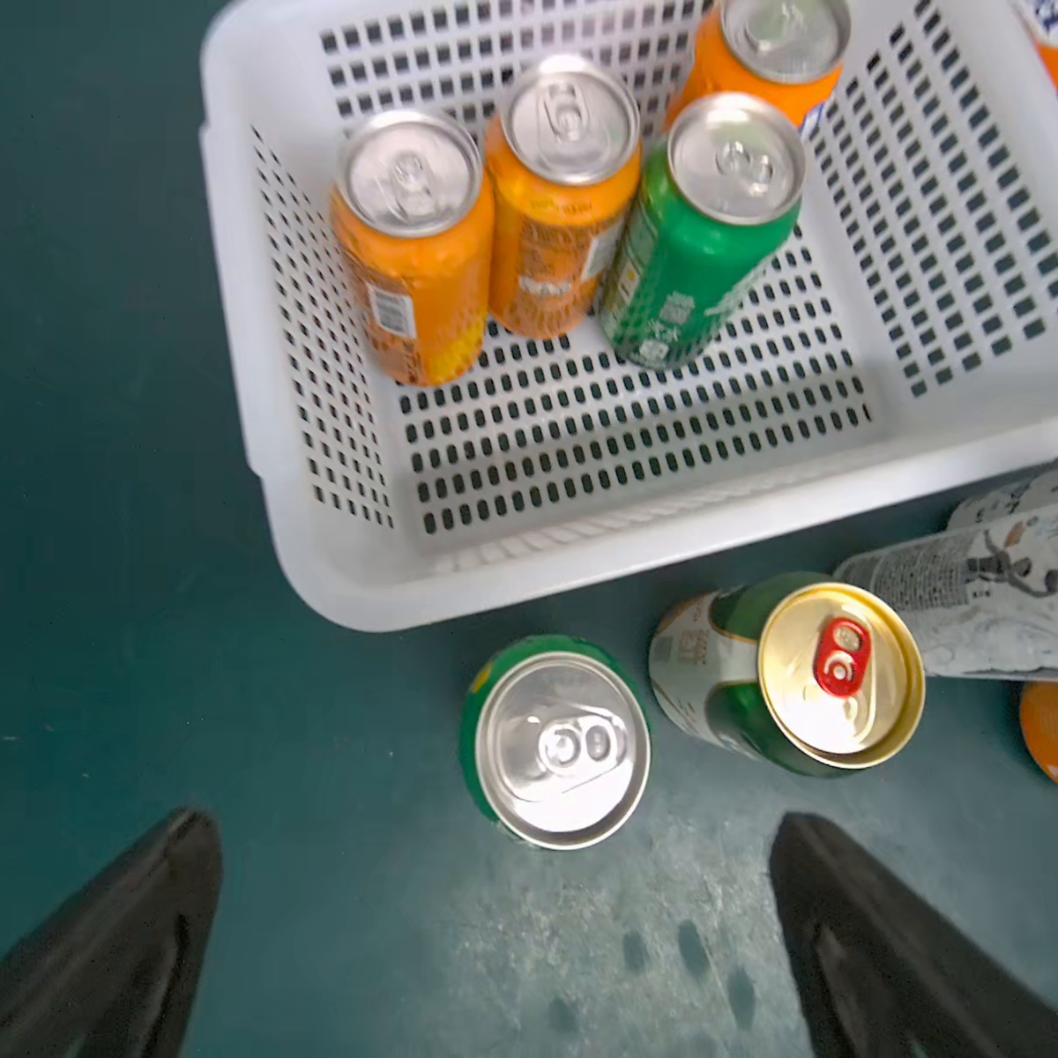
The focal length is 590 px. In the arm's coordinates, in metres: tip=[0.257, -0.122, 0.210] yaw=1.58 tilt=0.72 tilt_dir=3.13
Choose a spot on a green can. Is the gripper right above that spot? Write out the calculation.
Green can: at (562, 746)
Where the gripper would land: (490, 762)
Gap right in the image ≈ 0.022 m
Gap up in the image ≈ 0.004 m
Image right, in the arm's axes = (cos(yaw), sin(yaw)) = (cos(1.58), sin(1.58)) = (-0.009, 1.000)
Image up, in the arm's axes = (-sin(yaw), cos(yaw)) = (-1.000, -0.009)
Move = gap right × image right + gap up × image up = 0.022 × (-0.009, 1.000) + 0.004 × (-1.000, -0.009) = (-0.004, 0.022) m
New position = tip + move = (0.257, -0.122) + (-0.004, 0.022) = (0.253, -0.100) m
Length of the move = √((-0.004)² + 0.022²) = 0.022 m
Lined up (within 0.02 m)? 0.022 ≥ 0.02, so no
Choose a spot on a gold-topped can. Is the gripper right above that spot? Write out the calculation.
Gold-topped can: at (841, 674)
Where the gripper would land: (490, 762)
Gap right in the image ≈ 0.112 m
Gap up in the image ≈ 0.024 m
Image right, in the arm's axes = (cos(yaw), sin(yaw)) = (cos(1.58), sin(1.58)) = (-0.009, 1.000)
Image up, in the arm's axes = (-sin(yaw), cos(yaw)) = (-1.000, -0.009)
Move = gap right × image right + gap up × image up = 0.112 × (-0.009, 1.000) + 0.024 × (-1.000, -0.009) = (-0.025, 0.112) m
New position = tip + move = (0.257, -0.122) + (-0.025, 0.112) = (0.232, -0.010) m
Length of the move = √((-0.025)² + 0.112²) = 0.115 m
Lined up (within 0.02 m)? 0.115 ≥ 0.02, so no
